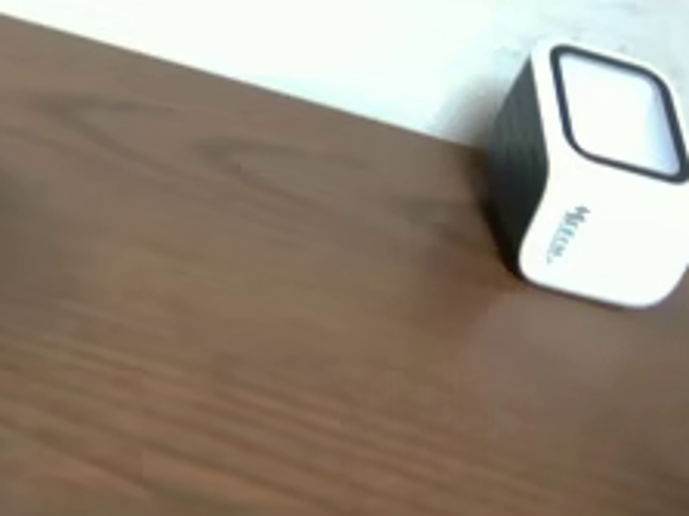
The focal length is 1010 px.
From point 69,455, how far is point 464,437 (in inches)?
6.44

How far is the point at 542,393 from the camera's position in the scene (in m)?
0.45

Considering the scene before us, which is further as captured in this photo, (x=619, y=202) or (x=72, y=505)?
(x=619, y=202)

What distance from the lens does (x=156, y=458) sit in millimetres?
326

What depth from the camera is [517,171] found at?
0.55 m

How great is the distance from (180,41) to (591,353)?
0.29 metres

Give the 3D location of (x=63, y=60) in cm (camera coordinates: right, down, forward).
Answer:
(-15.5, -10.9, 54.2)

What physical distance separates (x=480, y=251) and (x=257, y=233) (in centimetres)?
12.9

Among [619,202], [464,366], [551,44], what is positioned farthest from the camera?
[551,44]

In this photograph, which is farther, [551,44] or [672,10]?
[672,10]

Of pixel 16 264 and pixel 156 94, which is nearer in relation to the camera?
pixel 16 264

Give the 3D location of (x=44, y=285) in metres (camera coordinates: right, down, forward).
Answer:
(-0.116, 0.010, 0.377)

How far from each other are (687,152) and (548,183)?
8.7cm

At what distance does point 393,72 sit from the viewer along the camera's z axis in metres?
0.62

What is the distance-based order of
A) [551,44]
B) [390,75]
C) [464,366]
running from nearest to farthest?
[464,366], [551,44], [390,75]

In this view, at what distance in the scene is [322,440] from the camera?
0.37 meters

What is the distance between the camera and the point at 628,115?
0.55 meters

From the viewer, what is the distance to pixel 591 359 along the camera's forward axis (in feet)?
1.62

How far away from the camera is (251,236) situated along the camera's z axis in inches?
18.29

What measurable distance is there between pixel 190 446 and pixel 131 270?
0.320ft

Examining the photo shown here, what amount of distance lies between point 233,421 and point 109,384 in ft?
0.15

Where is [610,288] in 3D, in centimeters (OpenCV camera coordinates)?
(12.8, 1.7, 53.4)

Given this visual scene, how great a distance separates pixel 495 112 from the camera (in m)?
0.64
